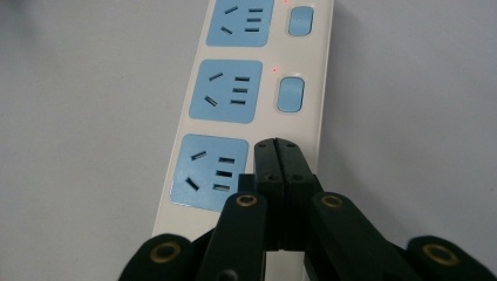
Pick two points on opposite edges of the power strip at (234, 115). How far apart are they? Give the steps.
Physical span ≈ 6.9 cm
Endpoints: (184, 104), (319, 135)
Apparent span = √((319 − 184)² + (135 − 104)²) = 139 px
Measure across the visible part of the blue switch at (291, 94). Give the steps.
Physical span ≈ 1.0 cm
Endpoints: (280, 93), (302, 96)
Apparent span = √((302 − 280)² + (96 − 93)²) = 22 px
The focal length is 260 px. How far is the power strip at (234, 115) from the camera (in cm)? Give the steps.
Depth = focal length × physical span ÷ apparent span = 260 × 6.9 ÷ 139 = 12.9 cm
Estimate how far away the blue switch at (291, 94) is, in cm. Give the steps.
Depth = focal length × physical span ÷ apparent span = 260 × 1.0 ÷ 22 = 11.8 cm
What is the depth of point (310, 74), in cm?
12.2
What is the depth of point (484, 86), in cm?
12.9
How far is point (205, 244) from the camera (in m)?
0.064
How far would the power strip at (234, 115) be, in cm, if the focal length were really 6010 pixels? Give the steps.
Depth = focal length × physical span ÷ apparent span = 6010 × 6.9 ÷ 139 = 298.3 cm
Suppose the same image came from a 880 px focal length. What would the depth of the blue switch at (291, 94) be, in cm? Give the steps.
Depth = focal length × physical span ÷ apparent span = 880 × 1.0 ÷ 22 = 40.0 cm
